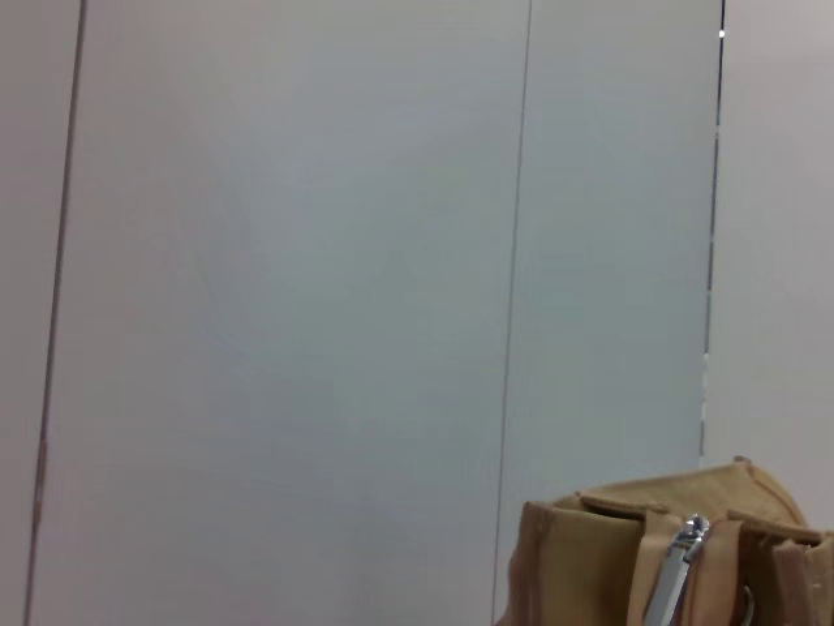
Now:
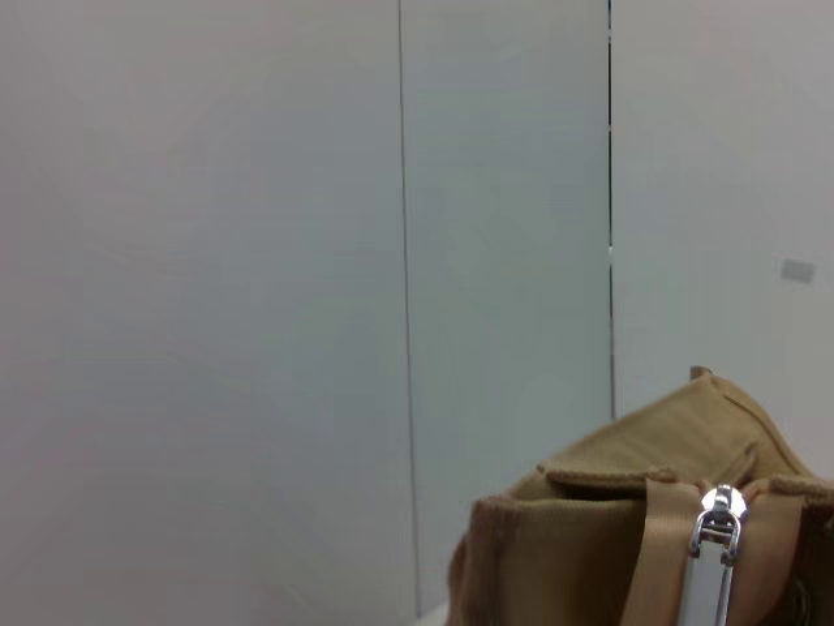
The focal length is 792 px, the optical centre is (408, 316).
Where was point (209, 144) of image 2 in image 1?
[354, 239]
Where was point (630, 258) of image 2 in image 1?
[722, 364]
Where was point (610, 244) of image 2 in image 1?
[704, 349]
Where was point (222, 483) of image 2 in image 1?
[335, 518]
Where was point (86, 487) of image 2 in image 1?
[232, 504]
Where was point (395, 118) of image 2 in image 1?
[508, 224]
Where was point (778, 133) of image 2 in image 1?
out of view
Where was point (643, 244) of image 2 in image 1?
[736, 351]
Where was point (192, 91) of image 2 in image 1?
[346, 198]
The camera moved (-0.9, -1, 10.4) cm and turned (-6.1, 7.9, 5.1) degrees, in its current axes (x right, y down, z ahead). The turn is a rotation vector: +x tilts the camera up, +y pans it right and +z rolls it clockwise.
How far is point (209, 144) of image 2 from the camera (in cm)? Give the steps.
In image 1: (354, 239)
Lens distortion: small
With the camera's turn undone = (354, 239) rotated by (6.1, -7.9, -5.1) degrees = (230, 161)
Shift in x = 230 - 209 = 21 px
Pixels from centre = 230 - 408 = -178 px
Depth = (focal length * move right - pixels from centre * move ahead) / shift = (792 * (-0.9) - (-178) * 10.4) / 21 = (-712.8 - (-1851.2)) / 21 = 1138.4 / 21 = 54.2 cm
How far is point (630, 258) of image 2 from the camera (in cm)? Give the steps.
In image 1: (722, 364)
Lens distortion: small
With the camera's turn undone = (722, 364) rotated by (6.1, -7.9, -5.1) degrees = (601, 257)
Shift in x = 601 - 630 = -29 px
Pixels from centre = 601 - 408 = 193 px
Depth = (focal length * move right - pixels from centre * move ahead) / shift = (792 * (-0.9) - 193 * 10.4) / (-29) = (-712.8 - 2007.2) / (-29) = -2720 / (-29) = 93.8 cm
